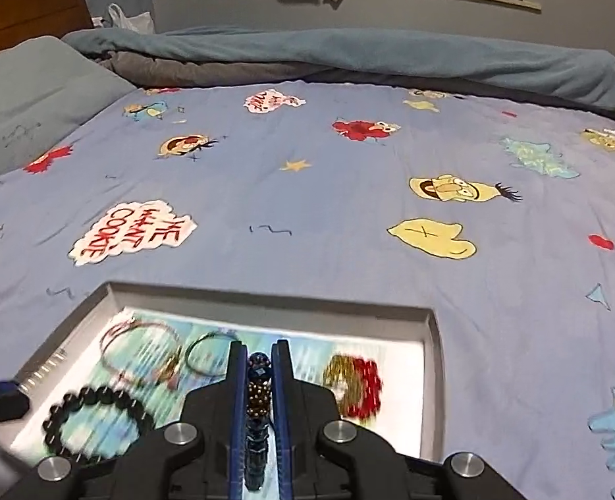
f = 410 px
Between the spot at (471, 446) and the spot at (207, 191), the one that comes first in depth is the spot at (471, 446).
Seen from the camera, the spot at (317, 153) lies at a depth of 67 centimetres.
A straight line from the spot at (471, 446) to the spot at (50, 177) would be 75 centimetres long.
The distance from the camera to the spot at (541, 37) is 176 centimetres.
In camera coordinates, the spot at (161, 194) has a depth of 57 centimetres.
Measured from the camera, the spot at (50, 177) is 63 centimetres away.
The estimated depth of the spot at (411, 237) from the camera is 44 centimetres.
